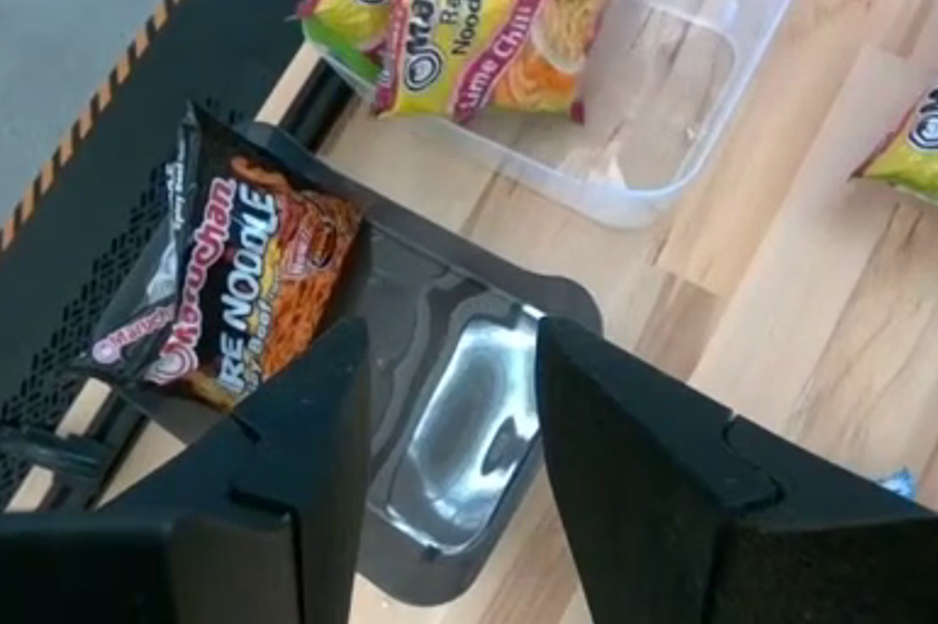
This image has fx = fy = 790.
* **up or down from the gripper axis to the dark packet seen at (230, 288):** Down.
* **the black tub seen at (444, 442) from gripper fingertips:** 11.4 inches.
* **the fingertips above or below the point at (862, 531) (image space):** Above.
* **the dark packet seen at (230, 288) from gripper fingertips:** 9.9 inches.
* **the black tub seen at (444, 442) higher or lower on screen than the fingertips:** Lower.
